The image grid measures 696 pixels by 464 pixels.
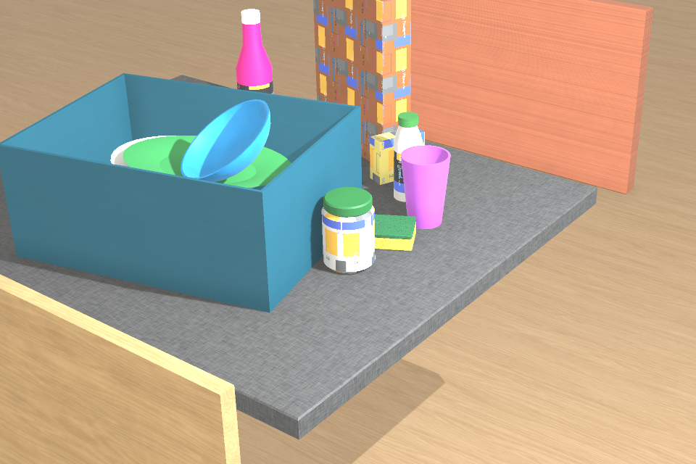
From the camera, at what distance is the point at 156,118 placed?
1716 millimetres

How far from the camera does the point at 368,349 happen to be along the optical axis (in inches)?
52.06

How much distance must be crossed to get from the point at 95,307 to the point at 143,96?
420 millimetres

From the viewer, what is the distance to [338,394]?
4.131 feet

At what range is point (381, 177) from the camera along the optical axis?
1.723 metres

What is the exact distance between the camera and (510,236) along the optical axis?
1568 millimetres

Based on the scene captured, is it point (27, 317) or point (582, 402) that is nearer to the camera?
point (27, 317)

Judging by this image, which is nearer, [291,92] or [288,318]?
[288,318]

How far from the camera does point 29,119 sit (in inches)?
156.50

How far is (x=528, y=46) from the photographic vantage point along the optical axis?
3336 mm

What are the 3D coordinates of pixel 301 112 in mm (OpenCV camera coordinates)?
(-68, -174, 1602)

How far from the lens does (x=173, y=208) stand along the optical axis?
1.390 m

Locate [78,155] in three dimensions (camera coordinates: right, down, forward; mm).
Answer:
(-399, -113, 1632)

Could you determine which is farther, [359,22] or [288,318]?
[359,22]

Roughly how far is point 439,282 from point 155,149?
446 mm

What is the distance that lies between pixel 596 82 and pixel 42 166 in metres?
2.148

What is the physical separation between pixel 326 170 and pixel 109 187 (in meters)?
0.288
